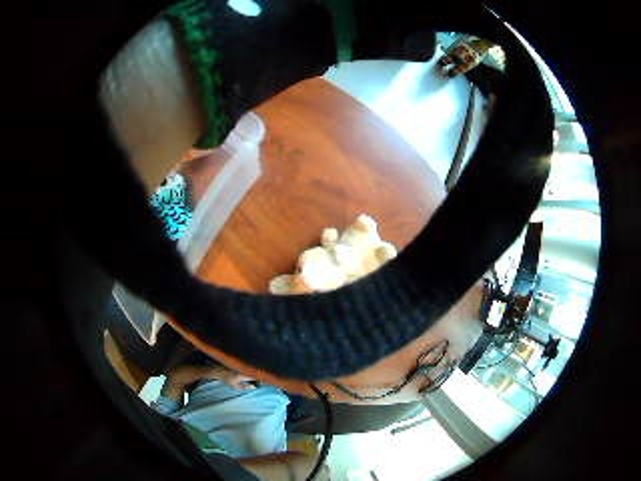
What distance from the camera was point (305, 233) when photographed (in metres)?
0.224

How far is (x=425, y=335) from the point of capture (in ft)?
0.925

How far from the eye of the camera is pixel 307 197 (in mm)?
222

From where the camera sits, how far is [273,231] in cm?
21.7

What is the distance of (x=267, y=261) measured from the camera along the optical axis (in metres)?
0.218

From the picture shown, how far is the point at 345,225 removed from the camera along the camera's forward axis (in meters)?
0.232

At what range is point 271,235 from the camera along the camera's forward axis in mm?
217

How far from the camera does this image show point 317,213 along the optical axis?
0.225 metres

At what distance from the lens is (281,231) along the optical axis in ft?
0.714
